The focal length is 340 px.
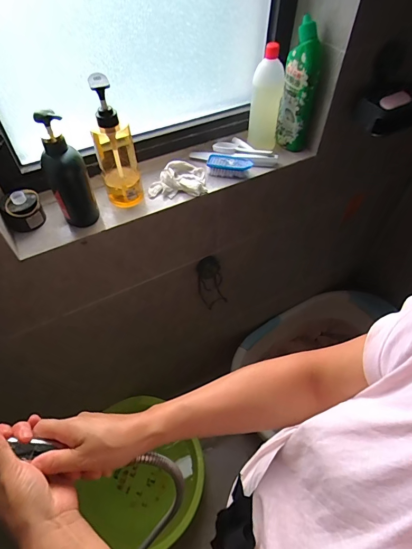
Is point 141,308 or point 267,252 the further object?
point 267,252

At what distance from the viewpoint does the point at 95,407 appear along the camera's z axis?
1.078m

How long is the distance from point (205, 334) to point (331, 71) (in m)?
0.864

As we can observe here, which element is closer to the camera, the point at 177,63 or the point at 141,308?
the point at 177,63

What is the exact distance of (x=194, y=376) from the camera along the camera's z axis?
4.476ft

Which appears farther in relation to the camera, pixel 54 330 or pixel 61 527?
pixel 54 330

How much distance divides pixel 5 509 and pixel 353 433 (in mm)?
306

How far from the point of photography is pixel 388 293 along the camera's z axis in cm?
146.8

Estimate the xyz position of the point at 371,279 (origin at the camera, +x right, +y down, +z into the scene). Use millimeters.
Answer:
(692, 21, 1418)

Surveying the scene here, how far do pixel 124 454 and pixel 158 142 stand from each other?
0.597 metres

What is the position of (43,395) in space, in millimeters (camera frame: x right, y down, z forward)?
(-439, 326, 917)

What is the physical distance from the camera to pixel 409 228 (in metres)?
1.191

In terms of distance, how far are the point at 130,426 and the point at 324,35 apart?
27.03 inches

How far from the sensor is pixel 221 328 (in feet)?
4.120

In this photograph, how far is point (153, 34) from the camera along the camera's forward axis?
0.576 metres

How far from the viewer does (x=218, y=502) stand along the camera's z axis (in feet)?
3.754

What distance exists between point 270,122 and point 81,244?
501 mm

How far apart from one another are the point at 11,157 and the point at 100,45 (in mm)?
242

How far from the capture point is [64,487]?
0.337 meters

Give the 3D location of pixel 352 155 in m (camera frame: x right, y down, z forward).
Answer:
(0.330, -0.269, 0.766)

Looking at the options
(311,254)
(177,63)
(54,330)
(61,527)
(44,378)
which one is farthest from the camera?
(311,254)

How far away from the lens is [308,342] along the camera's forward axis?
1.485 meters

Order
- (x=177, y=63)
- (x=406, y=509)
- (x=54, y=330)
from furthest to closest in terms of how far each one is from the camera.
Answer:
(x=54, y=330)
(x=177, y=63)
(x=406, y=509)
